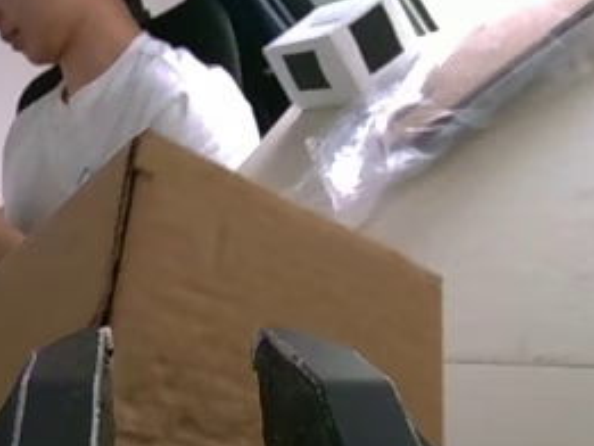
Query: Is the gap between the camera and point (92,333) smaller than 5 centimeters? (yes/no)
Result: No.
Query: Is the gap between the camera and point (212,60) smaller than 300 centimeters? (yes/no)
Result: Yes.
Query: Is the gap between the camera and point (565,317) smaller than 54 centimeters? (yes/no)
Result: Yes.
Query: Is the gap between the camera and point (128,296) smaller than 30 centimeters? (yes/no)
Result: Yes.
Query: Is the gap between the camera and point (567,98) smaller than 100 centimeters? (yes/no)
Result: Yes.
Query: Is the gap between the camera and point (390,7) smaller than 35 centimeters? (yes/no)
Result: No.
